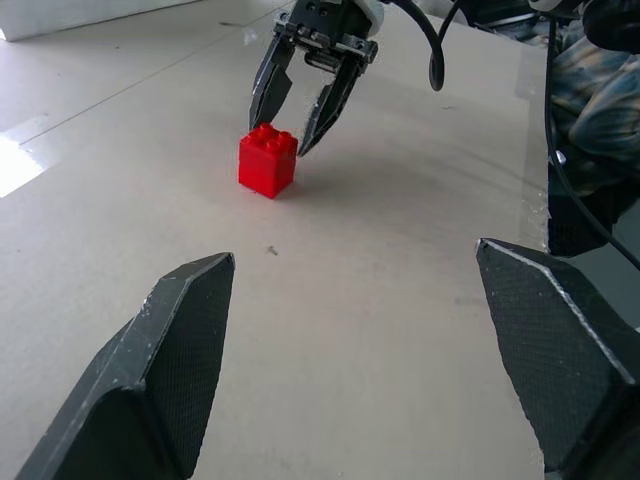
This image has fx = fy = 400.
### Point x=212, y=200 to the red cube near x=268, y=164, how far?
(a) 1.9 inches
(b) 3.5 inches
(a) 1.9 inches

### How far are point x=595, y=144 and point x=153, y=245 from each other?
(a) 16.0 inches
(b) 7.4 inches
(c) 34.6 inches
(c) 34.6 inches

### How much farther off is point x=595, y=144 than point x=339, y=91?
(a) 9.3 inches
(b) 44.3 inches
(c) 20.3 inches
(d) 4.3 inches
(c) 20.3 inches

